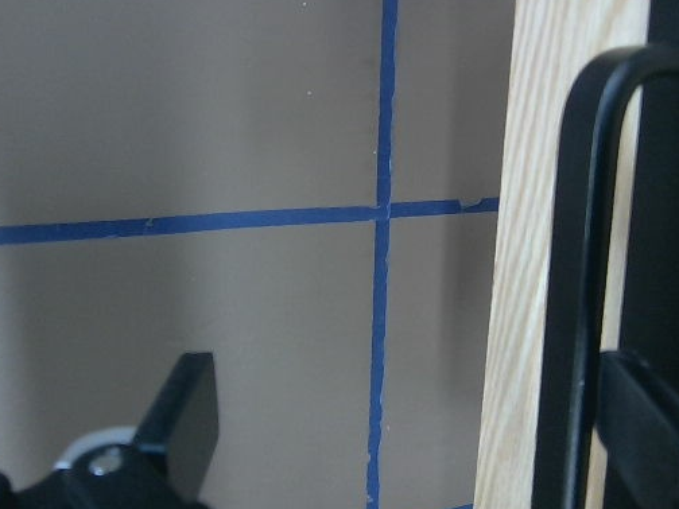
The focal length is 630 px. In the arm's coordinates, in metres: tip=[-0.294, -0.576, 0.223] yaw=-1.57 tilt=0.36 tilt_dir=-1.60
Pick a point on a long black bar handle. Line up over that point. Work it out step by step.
Long black bar handle: at (604, 89)
Spot straight below the gripper: (250, 206)
Error right in the picture ≈ 0.035 m
Error up in the picture ≈ 0.069 m
Picture right, in the arm's axes = (cos(yaw), sin(yaw)) = (cos(-1.57), sin(-1.57)) = (0.001, -1.000)
Picture up, in the arm's axes = (-sin(yaw), cos(yaw)) = (1.000, 0.001)
Move = error right × picture right + error up × picture up = 0.035 × (0.001, -1.000) + 0.069 × (1.000, 0.001) = (0.069, -0.035) m
Target = tip + move = (-0.294, -0.576) + (0.069, -0.035) = (-0.225, -0.611) m
Length of the move = √(0.069² + (-0.035)²) = 0.077 m
Lined up to begin with (within 0.02 m)? 0.077 ≥ 0.02, so no
